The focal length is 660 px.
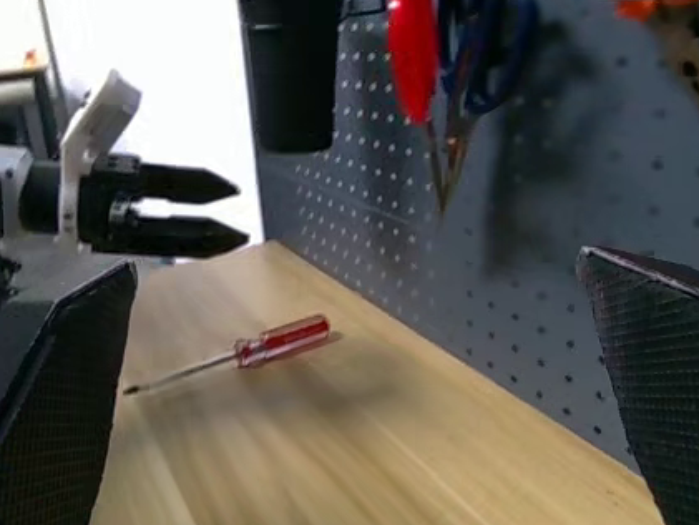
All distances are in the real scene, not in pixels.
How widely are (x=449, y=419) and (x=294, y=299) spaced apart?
0.26 metres

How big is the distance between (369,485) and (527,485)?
94 millimetres

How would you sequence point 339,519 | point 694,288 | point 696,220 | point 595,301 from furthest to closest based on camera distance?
1. point 339,519
2. point 696,220
3. point 595,301
4. point 694,288

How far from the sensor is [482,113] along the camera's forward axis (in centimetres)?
37.9

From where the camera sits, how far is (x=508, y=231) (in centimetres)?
43.0

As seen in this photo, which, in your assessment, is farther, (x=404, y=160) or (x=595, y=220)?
(x=404, y=160)

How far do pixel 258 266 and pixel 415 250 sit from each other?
0.942ft

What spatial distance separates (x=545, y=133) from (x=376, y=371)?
0.807ft

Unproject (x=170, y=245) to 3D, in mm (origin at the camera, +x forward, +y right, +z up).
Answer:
(431, -120, 12)

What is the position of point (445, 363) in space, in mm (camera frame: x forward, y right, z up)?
(535, 76, -80)

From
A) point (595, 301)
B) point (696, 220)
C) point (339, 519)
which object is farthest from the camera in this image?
point (339, 519)

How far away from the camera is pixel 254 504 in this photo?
40.3 cm

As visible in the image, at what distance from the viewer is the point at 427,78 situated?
1.241 ft

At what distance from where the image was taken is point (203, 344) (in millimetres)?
605

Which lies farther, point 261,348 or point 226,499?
point 261,348

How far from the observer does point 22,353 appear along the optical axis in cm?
6.7

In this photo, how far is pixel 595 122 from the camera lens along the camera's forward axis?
0.34 metres

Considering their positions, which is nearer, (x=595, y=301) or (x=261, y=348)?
(x=595, y=301)

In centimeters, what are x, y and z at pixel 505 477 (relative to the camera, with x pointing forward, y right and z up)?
(40.9, 9.4, -13.0)

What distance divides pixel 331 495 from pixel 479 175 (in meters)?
0.23

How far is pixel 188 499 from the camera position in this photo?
411 millimetres

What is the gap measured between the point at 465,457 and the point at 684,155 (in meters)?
0.23

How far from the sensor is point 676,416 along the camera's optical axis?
3.27 inches
